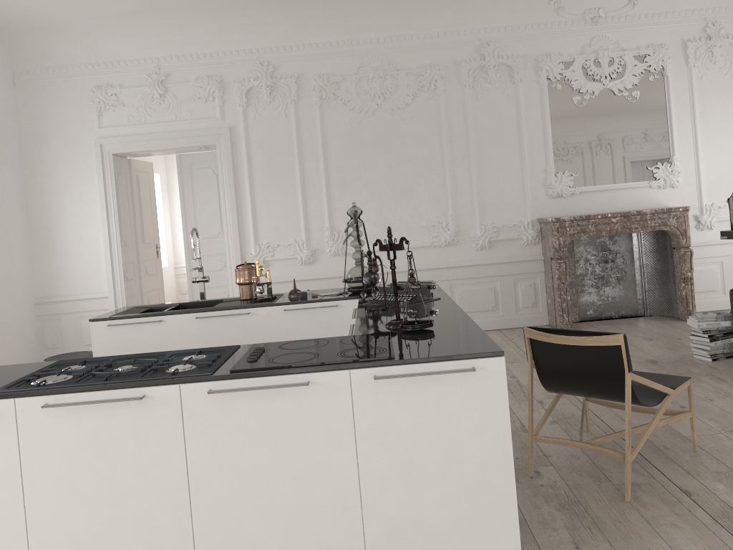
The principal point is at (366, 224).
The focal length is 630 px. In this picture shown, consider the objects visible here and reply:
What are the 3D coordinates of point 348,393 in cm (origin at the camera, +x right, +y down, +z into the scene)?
(-7, 63, 234)

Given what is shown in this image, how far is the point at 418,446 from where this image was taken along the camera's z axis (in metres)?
2.34

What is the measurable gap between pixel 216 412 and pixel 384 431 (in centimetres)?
63

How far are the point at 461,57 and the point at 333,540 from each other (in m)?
5.94

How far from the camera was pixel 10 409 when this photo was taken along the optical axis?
2350mm

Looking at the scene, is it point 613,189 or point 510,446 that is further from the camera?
point 613,189

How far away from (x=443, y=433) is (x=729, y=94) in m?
6.67

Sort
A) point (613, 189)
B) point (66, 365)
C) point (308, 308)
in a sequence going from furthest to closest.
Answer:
point (613, 189)
point (308, 308)
point (66, 365)

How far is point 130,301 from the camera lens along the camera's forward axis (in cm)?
760

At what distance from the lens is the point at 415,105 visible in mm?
7286

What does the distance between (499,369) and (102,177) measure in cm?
616

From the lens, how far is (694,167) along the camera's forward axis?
7273mm

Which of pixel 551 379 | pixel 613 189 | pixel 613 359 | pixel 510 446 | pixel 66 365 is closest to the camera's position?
pixel 510 446

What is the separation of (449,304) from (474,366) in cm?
128

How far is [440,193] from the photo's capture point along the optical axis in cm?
730

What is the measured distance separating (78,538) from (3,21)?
6097mm

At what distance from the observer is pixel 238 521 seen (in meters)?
2.35

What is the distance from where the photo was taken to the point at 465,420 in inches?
92.1

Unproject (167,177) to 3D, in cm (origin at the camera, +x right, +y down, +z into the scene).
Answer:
(-396, -93, 1255)

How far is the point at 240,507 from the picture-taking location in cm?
235

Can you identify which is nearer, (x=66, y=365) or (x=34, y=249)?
(x=66, y=365)

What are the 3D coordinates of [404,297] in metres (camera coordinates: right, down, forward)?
(0.23, 0.44, 3.80)
